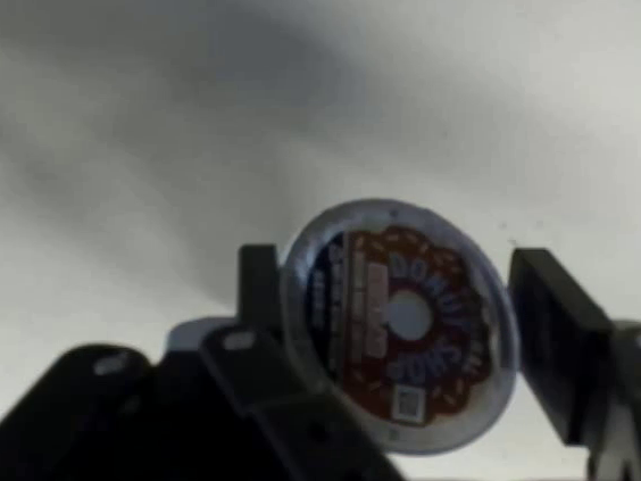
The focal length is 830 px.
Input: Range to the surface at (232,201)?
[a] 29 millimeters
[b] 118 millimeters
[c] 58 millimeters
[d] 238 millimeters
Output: d
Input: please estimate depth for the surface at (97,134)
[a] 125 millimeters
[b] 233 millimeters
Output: b
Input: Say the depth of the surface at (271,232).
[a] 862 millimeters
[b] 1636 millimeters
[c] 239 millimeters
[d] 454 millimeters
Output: c
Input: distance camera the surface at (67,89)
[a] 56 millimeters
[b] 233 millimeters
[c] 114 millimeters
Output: b
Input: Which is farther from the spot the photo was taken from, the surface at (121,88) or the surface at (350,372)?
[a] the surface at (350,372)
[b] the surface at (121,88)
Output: b
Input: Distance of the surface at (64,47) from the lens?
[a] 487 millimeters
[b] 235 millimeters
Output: b
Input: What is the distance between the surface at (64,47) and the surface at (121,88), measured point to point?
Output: 20 millimeters.
